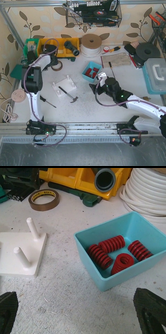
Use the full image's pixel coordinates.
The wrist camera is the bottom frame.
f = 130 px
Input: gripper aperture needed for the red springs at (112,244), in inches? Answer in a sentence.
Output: The red springs at (112,244) has a width of 1.1 in.
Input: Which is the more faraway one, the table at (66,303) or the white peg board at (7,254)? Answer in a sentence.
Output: Between the table at (66,303) and the white peg board at (7,254), the one lying at greater depth is the white peg board.
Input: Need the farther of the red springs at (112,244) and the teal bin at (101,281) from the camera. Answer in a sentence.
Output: Measured from the camera, the farther of the red springs at (112,244) and the teal bin at (101,281) is the red springs.
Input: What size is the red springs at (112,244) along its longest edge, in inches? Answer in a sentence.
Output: Taking its longest dimension, the red springs at (112,244) measures about 2.0 in.
